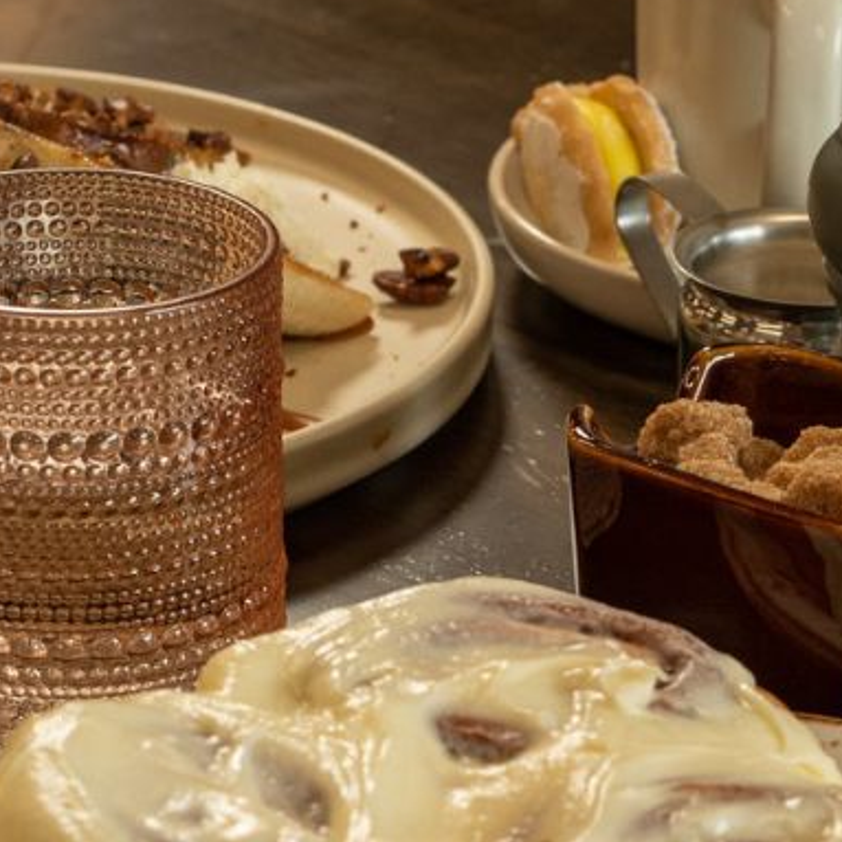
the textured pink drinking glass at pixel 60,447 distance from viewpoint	81cm.
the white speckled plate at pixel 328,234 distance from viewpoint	104cm.
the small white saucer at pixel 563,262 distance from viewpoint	101cm.
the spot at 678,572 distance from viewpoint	82cm.
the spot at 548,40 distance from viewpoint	121cm.
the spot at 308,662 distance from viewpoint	73cm.
